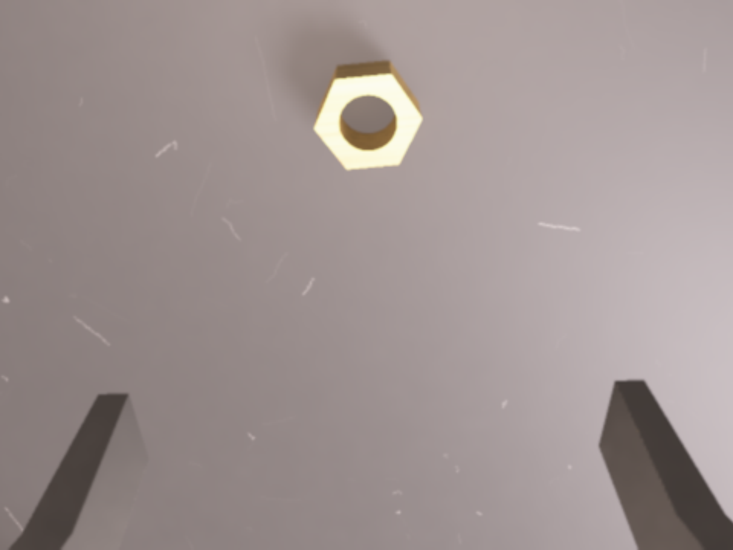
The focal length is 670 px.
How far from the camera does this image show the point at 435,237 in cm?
22.0

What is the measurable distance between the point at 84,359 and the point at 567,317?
0.18 metres

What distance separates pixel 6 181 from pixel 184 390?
0.10m

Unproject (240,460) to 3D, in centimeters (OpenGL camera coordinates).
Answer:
(-5.2, -7.7, -28.0)

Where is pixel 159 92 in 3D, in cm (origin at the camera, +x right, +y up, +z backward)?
(-5.9, 5.2, -19.3)

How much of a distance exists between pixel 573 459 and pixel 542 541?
0.189 feet

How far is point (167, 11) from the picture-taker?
181 mm

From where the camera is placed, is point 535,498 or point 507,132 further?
point 535,498

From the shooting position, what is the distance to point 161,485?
0.29m

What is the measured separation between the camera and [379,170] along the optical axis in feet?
0.68

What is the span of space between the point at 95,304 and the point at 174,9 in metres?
0.11

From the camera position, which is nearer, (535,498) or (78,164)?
(78,164)

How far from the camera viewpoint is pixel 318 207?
0.701ft

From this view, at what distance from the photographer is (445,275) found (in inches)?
9.00

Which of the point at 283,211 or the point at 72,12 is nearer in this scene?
the point at 72,12

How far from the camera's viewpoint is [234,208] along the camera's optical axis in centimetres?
21.4

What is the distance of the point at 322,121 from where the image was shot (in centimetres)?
18.3
